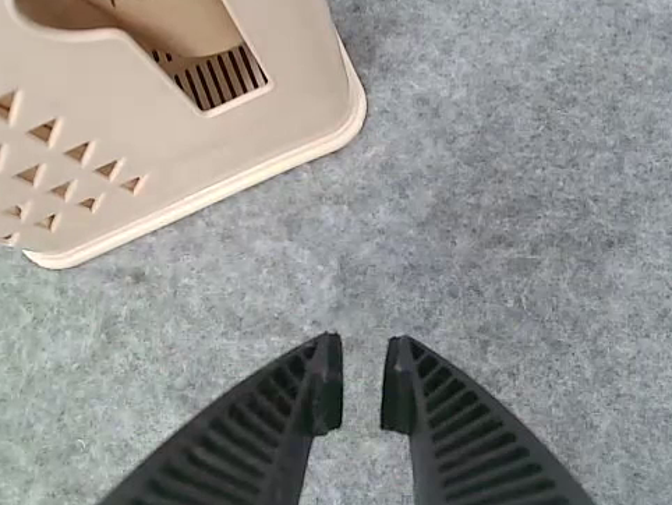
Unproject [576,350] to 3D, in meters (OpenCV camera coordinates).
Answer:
(0.082, 0.034, 0.209)

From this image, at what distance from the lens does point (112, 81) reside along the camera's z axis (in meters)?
0.168

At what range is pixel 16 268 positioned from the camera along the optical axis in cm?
25.6

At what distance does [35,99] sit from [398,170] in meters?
0.120

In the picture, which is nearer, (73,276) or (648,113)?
(648,113)

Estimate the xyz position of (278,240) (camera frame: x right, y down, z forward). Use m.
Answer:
(-0.021, -0.004, 0.238)

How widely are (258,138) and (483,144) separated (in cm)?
8.2

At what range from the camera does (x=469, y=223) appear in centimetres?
22.5

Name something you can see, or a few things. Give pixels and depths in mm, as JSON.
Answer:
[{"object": "basket", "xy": [144, 184], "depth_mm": 225}]

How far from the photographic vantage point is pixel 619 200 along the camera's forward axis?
21.7cm

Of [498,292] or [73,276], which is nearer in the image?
[498,292]

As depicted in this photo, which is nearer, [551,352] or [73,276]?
[551,352]

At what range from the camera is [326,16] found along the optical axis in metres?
0.185

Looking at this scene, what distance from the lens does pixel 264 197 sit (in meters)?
0.242

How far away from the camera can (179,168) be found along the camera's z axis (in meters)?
0.221

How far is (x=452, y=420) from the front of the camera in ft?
0.340

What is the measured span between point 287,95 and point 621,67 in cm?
12.5
